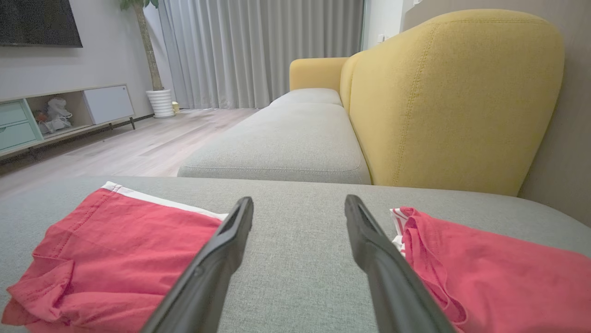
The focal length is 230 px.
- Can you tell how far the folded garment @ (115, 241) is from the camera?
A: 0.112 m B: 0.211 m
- B
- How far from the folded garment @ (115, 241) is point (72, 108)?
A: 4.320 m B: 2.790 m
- B
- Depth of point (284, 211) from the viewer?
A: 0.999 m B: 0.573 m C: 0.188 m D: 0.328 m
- D
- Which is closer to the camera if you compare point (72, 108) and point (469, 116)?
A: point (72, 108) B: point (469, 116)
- B
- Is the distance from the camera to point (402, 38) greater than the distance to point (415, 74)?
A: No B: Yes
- B
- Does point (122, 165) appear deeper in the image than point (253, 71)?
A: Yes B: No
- B
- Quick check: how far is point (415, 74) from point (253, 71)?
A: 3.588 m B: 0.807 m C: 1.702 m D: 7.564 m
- A
